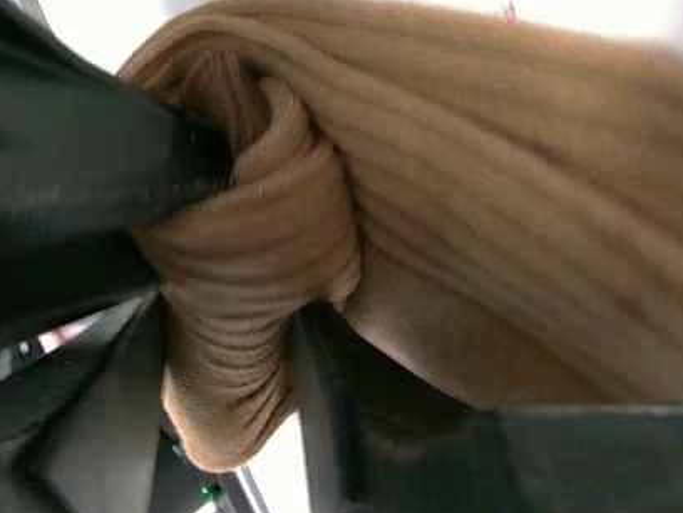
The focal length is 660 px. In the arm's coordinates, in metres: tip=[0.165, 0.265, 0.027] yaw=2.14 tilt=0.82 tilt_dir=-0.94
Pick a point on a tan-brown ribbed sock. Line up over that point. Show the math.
Tan-brown ribbed sock: pixel (531, 210)
Where the gripper would land: (271, 256)
Offset right in the image ≈ 0.046 m
Offset up in the image ≈ 0.062 m
Image right, in the arm's axes = (cos(yaw), sin(yaw)) = (cos(2.14), sin(2.14)) = (-0.539, 0.842)
Image up, in the arm's axes = (-sin(yaw), cos(yaw)) = (-0.842, -0.539)
Move = offset right · image right + offset up · image up = 0.046 · (-0.539, 0.842) + 0.062 · (-0.842, -0.539) = (-0.077, 0.005) m
Target = tip + move = (0.165, 0.265) + (-0.077, 0.005) = (0.088, 0.270) m
Length of the move = √((-0.077)² + 0.005²) = 0.077 m
Lined up before the move (within 0.02 m)? 0.077 ≥ 0.02, so no
